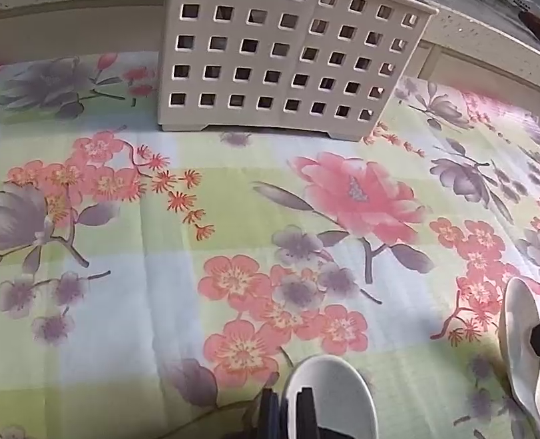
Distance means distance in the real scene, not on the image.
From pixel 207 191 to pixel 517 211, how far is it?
23.3cm

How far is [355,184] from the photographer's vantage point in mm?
241

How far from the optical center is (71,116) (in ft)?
0.769

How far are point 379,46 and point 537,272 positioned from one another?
0.178 metres

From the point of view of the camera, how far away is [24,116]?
228 mm

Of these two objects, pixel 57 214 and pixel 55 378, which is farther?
pixel 57 214

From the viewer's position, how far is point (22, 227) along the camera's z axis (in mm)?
169

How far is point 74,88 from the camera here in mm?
258

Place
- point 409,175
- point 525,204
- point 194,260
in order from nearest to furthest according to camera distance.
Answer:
point 194,260 < point 409,175 < point 525,204

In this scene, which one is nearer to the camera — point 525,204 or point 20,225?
point 20,225

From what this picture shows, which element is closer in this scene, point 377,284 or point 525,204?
point 377,284

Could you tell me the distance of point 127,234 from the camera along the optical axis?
0.179 meters

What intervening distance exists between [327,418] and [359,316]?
5.9cm

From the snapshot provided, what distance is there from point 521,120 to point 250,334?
1.484ft

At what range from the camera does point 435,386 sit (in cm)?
15.7

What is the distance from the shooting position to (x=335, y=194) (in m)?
0.230

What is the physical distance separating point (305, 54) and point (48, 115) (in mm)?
162

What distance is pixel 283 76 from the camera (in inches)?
8.88

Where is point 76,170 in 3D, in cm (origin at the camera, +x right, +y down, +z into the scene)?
(-10.2, -3.0, 20.2)

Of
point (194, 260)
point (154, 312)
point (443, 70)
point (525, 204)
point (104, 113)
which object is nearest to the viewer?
point (154, 312)

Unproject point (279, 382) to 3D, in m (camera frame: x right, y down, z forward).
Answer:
(0.003, 0.060, 0.145)

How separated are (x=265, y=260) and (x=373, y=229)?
6.7 centimetres

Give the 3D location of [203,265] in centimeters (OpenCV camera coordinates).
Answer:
(-2.9, 1.9, 17.6)
